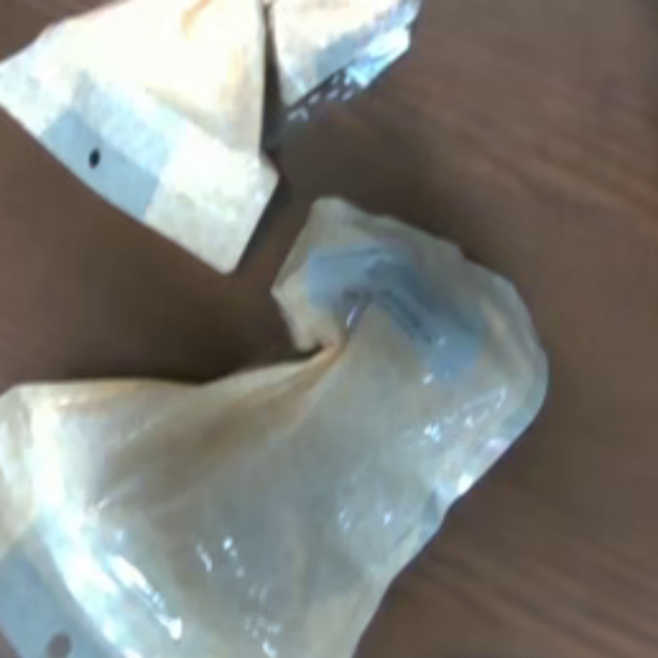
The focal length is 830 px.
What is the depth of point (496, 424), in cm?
29.8
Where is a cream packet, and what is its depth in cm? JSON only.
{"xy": [184, 524], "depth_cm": 26.1}
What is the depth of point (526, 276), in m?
0.357
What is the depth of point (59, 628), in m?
0.259
